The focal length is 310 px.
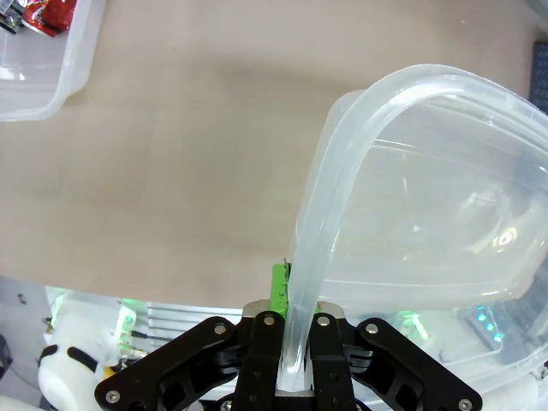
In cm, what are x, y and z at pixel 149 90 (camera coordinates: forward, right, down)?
(30.5, -13.7, -13.1)

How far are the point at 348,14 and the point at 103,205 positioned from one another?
37.5 centimetres

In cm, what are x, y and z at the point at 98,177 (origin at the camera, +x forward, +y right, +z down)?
(33.3, -21.3, -3.9)

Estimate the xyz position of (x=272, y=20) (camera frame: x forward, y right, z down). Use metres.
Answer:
(0.296, -0.001, -0.208)

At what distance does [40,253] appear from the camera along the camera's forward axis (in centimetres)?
35.7

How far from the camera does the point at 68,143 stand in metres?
0.309

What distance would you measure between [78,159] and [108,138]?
0.050m

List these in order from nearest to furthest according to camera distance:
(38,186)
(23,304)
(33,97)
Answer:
(33,97) → (38,186) → (23,304)

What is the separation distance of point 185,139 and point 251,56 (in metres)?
0.118

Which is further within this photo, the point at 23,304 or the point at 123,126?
the point at 23,304

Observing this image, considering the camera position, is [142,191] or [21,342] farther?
[21,342]

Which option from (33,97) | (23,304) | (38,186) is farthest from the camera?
(23,304)

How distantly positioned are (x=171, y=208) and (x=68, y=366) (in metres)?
0.309

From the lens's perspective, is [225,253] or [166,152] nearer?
[166,152]

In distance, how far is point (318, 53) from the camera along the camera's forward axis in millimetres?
318

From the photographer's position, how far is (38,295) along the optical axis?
4.391 ft

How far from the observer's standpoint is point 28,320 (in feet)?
4.587

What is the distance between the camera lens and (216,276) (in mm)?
417

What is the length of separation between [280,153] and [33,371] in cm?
250.6

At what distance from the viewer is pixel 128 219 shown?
1.184 ft

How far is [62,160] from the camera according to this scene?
315mm

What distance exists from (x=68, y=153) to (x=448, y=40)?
511 mm

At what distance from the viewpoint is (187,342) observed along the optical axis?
94 millimetres
